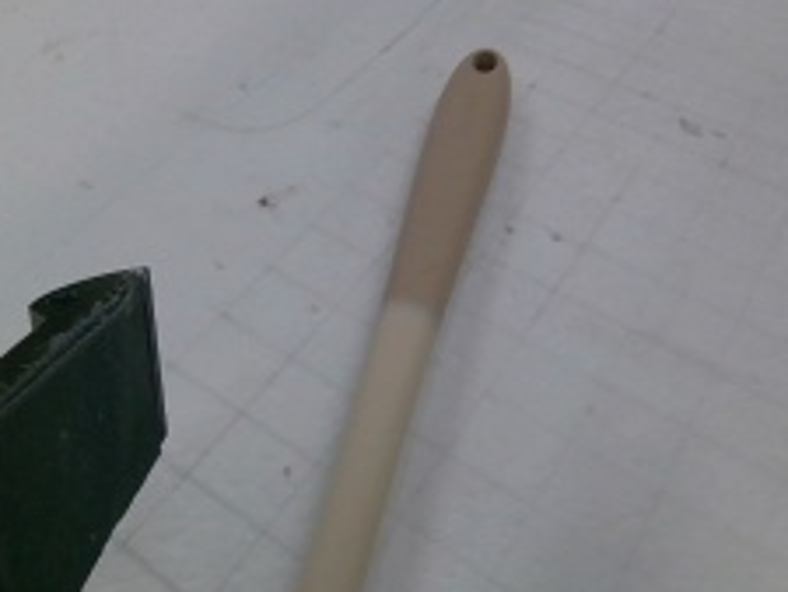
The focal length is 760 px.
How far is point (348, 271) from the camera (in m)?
0.220
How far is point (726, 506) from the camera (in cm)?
17.8
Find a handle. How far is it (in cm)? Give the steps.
Position in the image: (411, 324)
Edge pixels: (362, 364), (423, 382)
Span in the image = sqrt((423 - 362)^2 + (382 - 364)^2) = 64 px
Real span: about 1.7 cm
Distance = focal length * real span / span in the image = 760 * 1.7 / 64 = 20.2 cm
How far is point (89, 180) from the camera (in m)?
0.241
